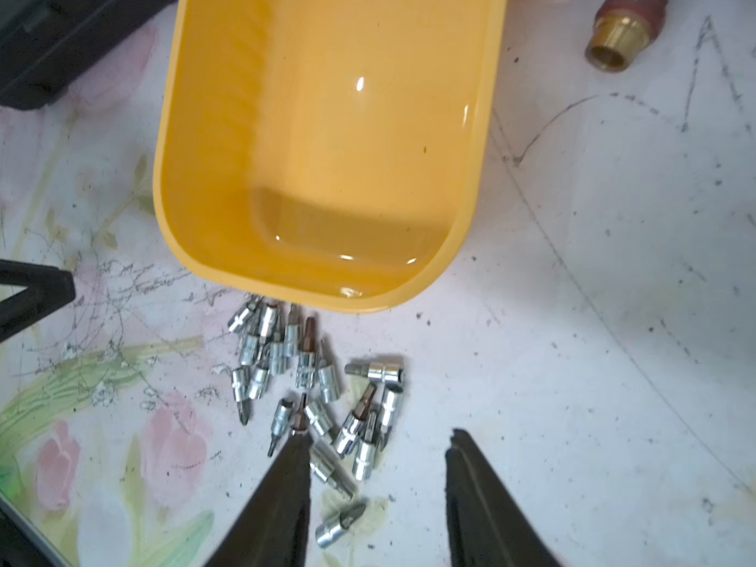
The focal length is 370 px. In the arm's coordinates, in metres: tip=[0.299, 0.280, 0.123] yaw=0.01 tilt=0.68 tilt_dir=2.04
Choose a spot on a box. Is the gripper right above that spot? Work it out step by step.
Box: pixel (336, 120)
Going straight down, the gripper lands at: (443, 371)
Gap right in the picture ≈ -0.062 m
Gap up in the picture ≈ 0.137 m
Picture right, in the arm's axes = (cos(yaw), sin(yaw)) = (cos(0.01), sin(0.01)) = (1.000, 0.010)
Picture up, in the arm's axes = (-sin(yaw), cos(yaw)) = (-0.010, 1.000)
Move = gap right · picture right + gap up · picture up = -0.062 · (1.000, 0.010) + 0.137 · (-0.010, 1.000) = (-0.063, 0.136) m
Goal = tip + move = (0.299, 0.280) + (-0.063, 0.136) = (0.236, 0.416) m
Distance to move = √((-0.063)² + 0.136²) = 0.150 m
Lined up (within 0.02 m)? 0.150 ≥ 0.02, so no
